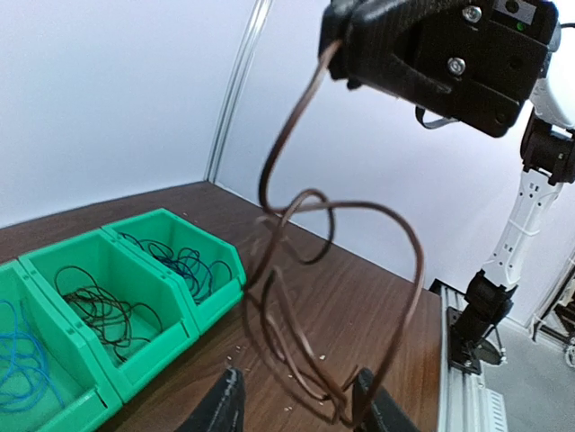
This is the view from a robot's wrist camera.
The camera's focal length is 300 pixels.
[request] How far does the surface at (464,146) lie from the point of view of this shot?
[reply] Maybe 0.60 m.
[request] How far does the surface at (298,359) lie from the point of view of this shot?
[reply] Maybe 0.36 m.
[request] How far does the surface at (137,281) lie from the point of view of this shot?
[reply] Maybe 0.31 m.
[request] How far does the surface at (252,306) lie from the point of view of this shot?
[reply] Maybe 0.43 m.
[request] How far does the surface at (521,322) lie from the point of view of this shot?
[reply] Maybe 0.62 m.
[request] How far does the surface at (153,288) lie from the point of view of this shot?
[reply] Maybe 0.30 m.
